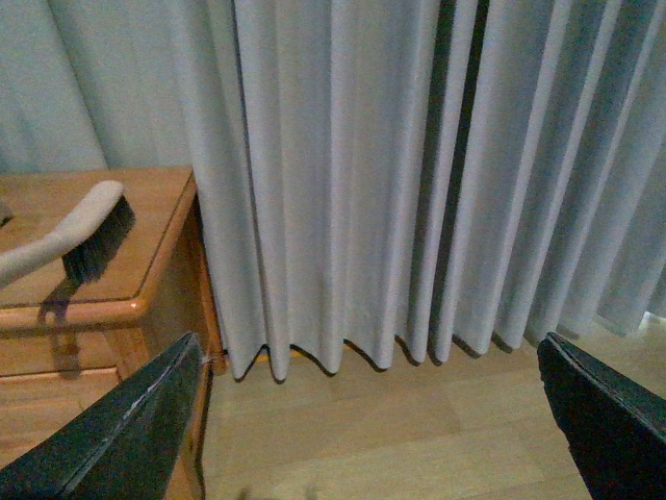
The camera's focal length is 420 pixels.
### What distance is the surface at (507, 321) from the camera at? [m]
1.07 m.

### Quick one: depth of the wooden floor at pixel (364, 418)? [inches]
37 in.

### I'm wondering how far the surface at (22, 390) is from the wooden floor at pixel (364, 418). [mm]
671 mm.

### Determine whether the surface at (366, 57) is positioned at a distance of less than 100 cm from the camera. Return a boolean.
True

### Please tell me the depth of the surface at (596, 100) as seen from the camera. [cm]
80 cm.

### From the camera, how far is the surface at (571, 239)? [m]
0.94 m.

